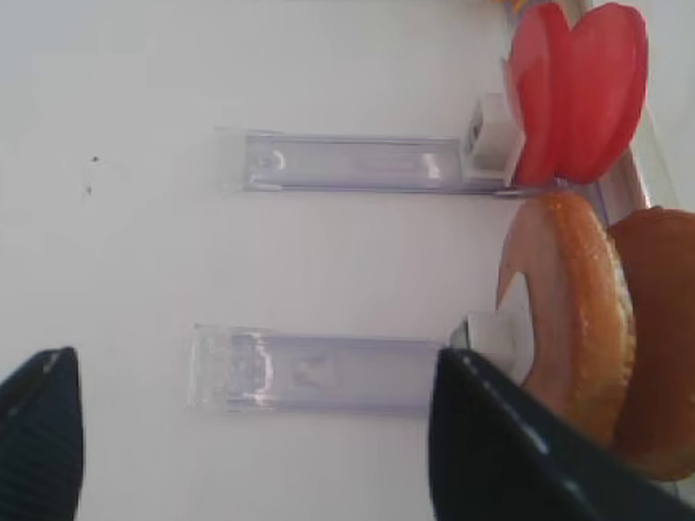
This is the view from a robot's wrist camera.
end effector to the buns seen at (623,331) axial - 101 millimeters
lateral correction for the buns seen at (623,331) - right
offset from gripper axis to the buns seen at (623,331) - right 112 millimeters / down 53 millimeters
